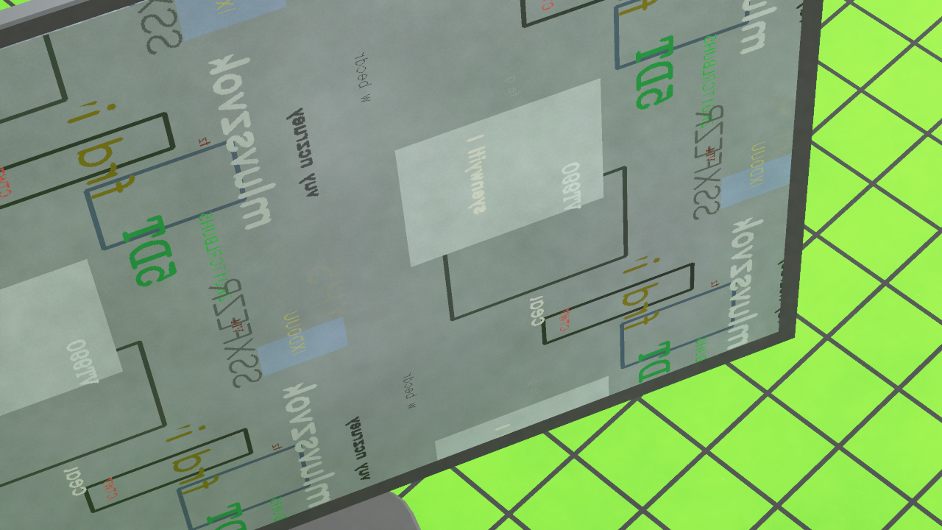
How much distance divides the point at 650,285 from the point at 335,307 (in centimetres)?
14.7

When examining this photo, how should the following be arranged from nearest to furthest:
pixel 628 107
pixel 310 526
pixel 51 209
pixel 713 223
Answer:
pixel 51 209
pixel 628 107
pixel 713 223
pixel 310 526

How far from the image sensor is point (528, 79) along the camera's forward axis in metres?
0.869

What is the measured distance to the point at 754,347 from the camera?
1075mm

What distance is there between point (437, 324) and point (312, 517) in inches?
4.98

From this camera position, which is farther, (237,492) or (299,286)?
(237,492)

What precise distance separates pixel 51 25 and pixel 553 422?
1.225 feet

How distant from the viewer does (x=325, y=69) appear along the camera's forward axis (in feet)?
2.696

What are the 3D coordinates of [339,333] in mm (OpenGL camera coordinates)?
(-52, -27, -942)

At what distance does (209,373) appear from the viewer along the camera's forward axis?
929mm

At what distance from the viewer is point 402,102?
85.1cm

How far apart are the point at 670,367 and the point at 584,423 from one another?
178 millimetres

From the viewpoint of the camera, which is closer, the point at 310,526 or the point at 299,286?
the point at 299,286

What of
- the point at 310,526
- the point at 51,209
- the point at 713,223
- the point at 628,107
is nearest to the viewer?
the point at 51,209

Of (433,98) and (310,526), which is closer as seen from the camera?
(433,98)

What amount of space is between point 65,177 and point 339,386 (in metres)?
0.196

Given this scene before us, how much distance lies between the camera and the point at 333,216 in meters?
0.885

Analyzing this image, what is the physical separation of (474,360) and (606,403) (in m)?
0.092

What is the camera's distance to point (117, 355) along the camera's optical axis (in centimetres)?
89.8

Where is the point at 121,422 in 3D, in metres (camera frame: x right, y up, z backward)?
(-0.136, -0.061, -0.931)

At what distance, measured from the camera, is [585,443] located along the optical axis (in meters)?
1.223

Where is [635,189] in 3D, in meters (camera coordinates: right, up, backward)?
(0.065, 0.030, -0.946)

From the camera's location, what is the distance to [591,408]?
3.477 ft
